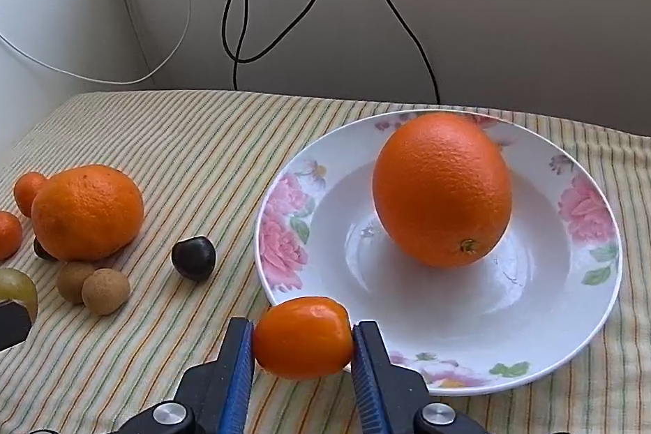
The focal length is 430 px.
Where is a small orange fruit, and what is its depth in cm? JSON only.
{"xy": [304, 338], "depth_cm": 11.0}
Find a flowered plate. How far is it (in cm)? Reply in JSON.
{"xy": [585, 216], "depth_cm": 18.2}
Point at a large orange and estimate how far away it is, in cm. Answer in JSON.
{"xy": [442, 192], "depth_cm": 16.7}
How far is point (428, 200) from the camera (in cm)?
17.0
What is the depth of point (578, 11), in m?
0.318
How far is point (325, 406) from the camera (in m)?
0.171
